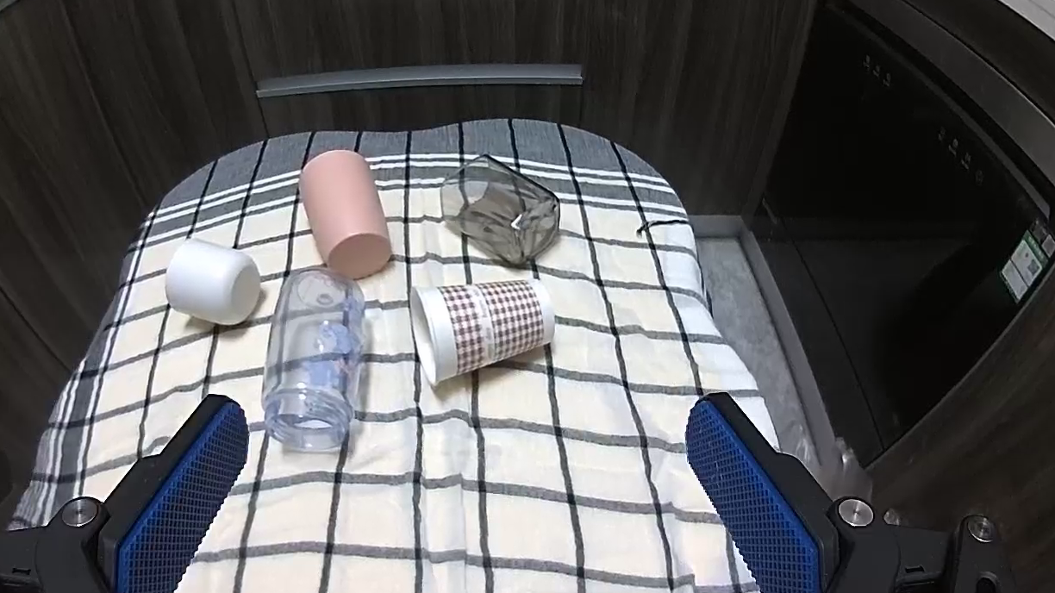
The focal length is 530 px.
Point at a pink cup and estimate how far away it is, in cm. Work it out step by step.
Position in the image: (344, 215)
Opposite edges: (309, 225), (381, 204)
Apparent size = √((381 - 309)² + (225 - 204)²) = 75 px
Physical size ≈ 6.6 cm
Distance = focal length × physical size / apparent size = 530 × 6.6 / 75 = 46.6 cm
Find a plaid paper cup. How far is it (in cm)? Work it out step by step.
Position in the image: (482, 332)
Opposite edges: (472, 283), (493, 363)
Apparent size = √((493 - 472)² + (363 - 283)²) = 83 px
Physical size ≈ 5.7 cm
Distance = focal length × physical size / apparent size = 530 × 5.7 / 83 = 36.4 cm
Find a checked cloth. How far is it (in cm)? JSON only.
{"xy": [458, 558], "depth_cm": 28.3}
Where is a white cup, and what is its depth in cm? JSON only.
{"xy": [213, 292], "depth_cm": 38.7}
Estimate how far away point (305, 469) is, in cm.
33.0
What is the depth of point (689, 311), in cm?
41.3
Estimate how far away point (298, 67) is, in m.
0.86
